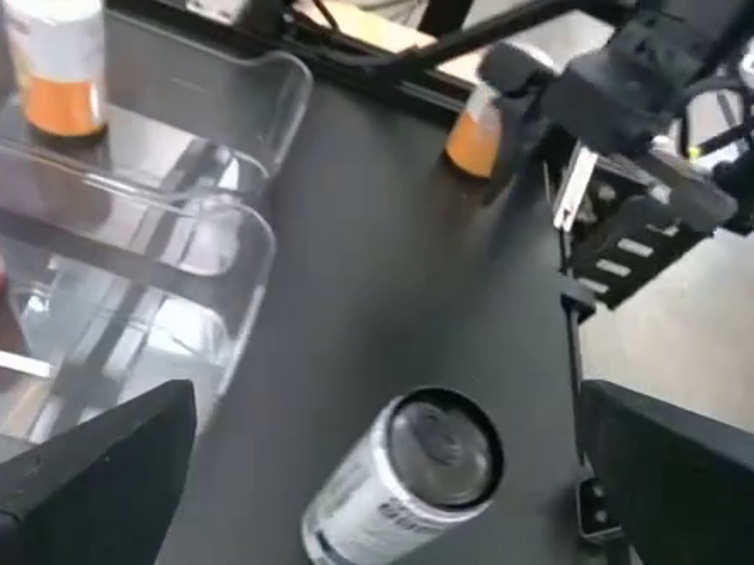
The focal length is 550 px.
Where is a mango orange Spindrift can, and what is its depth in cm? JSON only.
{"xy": [75, 74], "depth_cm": 41.7}
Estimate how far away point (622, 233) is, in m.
0.73
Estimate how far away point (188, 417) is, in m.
0.11
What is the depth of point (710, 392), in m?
1.82
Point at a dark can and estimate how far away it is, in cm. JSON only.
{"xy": [412, 484], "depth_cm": 22.1}
